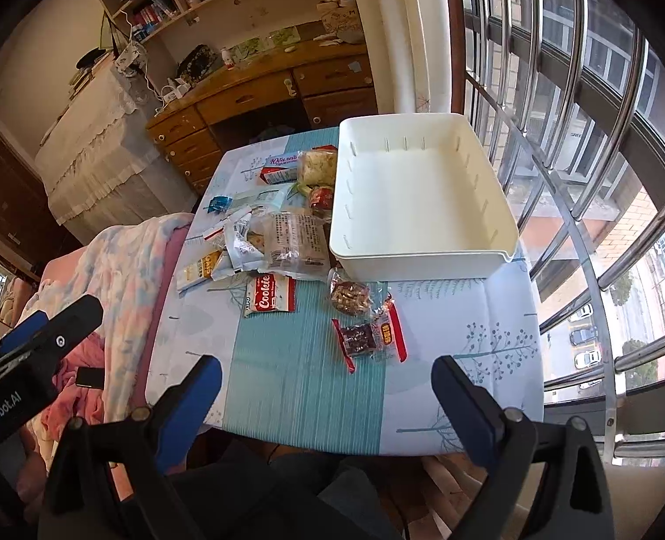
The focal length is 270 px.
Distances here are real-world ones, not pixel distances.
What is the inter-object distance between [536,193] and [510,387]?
0.373 meters

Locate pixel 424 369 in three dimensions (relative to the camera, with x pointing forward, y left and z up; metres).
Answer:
(0.315, -0.120, -0.128)

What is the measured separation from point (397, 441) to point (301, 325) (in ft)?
0.694

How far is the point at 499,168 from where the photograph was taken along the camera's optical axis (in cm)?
55.8

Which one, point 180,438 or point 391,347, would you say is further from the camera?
point 391,347

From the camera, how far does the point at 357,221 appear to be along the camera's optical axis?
0.447 meters

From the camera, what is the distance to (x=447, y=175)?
456 millimetres

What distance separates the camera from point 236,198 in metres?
0.514

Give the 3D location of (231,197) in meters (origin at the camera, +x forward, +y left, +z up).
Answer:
(0.566, 0.228, 0.166)

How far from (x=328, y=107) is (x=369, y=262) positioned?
3.276 feet

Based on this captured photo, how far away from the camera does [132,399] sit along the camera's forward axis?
1.730 feet

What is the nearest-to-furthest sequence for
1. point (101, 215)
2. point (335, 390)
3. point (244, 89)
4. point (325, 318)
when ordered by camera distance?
point (335, 390) → point (325, 318) → point (244, 89) → point (101, 215)

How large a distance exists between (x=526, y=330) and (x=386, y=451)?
253 mm

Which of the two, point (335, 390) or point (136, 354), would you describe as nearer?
point (335, 390)

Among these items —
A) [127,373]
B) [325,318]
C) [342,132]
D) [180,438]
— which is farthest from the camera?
[127,373]

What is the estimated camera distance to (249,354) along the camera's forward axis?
1.240ft

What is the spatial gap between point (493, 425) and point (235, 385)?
1.240 ft

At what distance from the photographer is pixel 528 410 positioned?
248 millimetres

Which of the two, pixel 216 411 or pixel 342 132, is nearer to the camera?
pixel 216 411

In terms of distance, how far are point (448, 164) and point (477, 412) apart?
50.9 cm

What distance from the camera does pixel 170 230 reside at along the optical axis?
29.14 inches

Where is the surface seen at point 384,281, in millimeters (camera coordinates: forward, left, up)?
(385, -76, -16)

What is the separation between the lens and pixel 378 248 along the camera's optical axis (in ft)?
1.359
